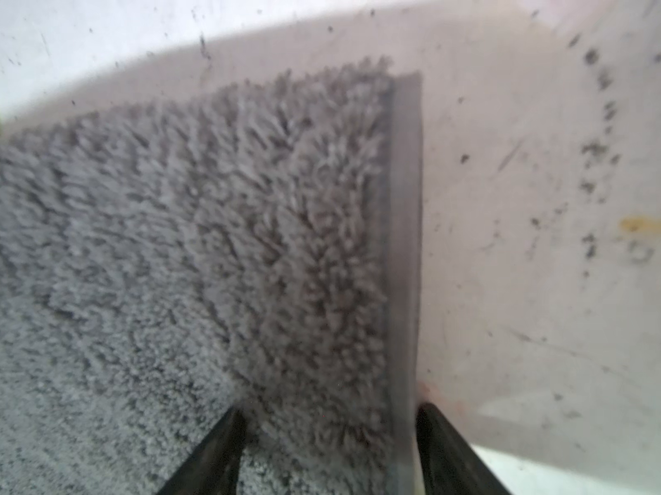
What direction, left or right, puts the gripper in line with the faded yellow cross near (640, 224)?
right
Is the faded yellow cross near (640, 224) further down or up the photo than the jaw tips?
up
